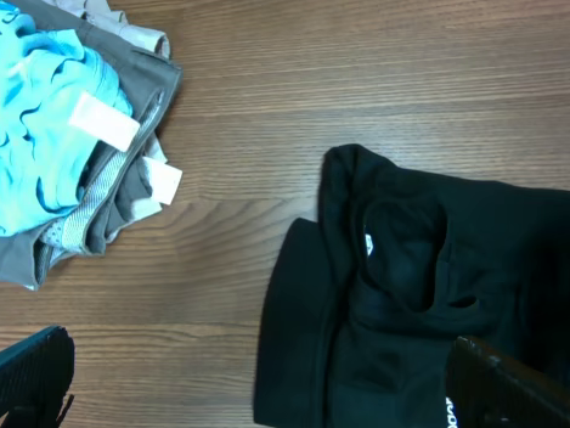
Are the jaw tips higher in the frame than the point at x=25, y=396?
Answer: Yes.
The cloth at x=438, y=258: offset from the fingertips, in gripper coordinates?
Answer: 15.8 centimetres to the right, 12.2 centimetres down and 22.8 centimetres forward.
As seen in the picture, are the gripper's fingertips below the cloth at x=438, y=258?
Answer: Yes.
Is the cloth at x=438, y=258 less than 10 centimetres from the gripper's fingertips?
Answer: No.
